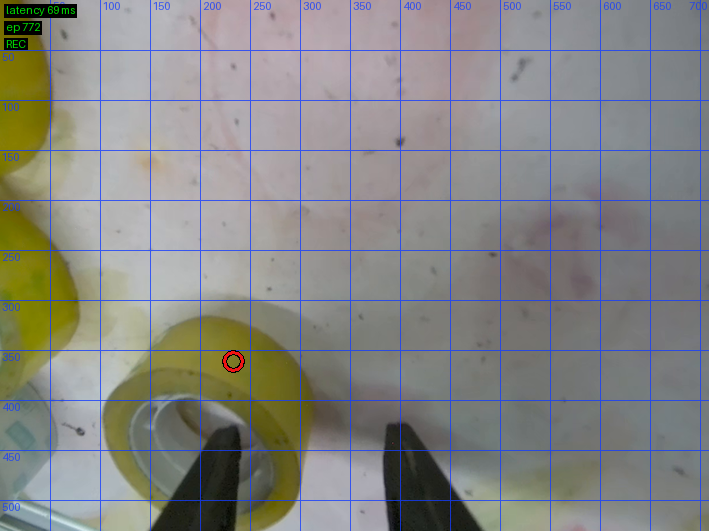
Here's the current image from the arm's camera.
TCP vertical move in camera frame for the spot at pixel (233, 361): up
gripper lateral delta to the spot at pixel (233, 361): 1.7 centimetres to the left
